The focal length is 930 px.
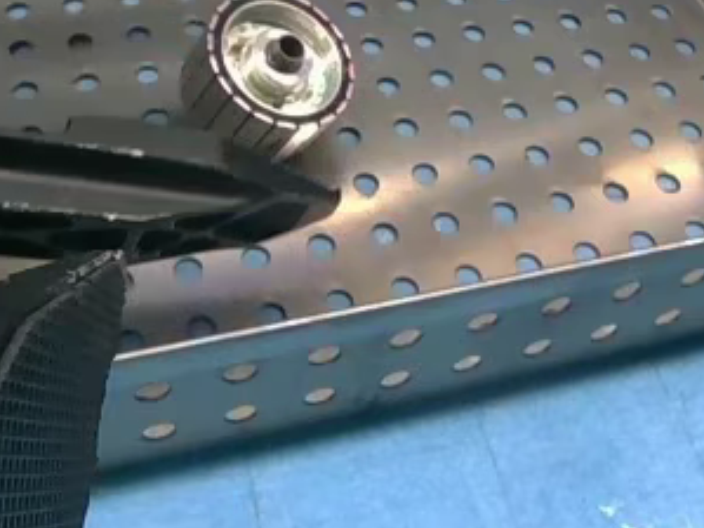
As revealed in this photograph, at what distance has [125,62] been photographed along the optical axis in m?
0.24

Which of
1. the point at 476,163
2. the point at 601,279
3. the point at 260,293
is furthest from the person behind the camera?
the point at 476,163

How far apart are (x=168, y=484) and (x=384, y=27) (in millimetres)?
140

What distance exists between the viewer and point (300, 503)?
18.5 cm

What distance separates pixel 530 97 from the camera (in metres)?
0.25

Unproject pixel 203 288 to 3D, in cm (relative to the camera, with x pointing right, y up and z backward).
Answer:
(-3.2, -0.5, -20.2)

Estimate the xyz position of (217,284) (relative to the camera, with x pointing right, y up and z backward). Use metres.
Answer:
(-0.029, -0.004, -0.203)

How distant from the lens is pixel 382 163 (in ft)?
0.75

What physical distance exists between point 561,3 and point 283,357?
164 mm

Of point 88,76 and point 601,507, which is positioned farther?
point 88,76

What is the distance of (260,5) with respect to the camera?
21.1cm

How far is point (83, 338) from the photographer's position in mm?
92

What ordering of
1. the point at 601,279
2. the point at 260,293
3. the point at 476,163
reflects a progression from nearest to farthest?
the point at 601,279 → the point at 260,293 → the point at 476,163

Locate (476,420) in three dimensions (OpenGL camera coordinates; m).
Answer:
(0.026, -0.032, -0.199)

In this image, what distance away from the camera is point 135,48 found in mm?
239

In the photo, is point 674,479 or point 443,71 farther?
point 443,71

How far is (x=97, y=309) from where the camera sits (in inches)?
3.78

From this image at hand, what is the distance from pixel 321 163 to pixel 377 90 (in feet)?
0.10

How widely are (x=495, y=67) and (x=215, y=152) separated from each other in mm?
119

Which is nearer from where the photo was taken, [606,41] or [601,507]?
[601,507]

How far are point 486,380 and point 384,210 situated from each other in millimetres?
48

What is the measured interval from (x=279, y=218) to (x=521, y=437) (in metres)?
0.07

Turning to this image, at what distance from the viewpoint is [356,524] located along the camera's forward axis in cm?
18.4
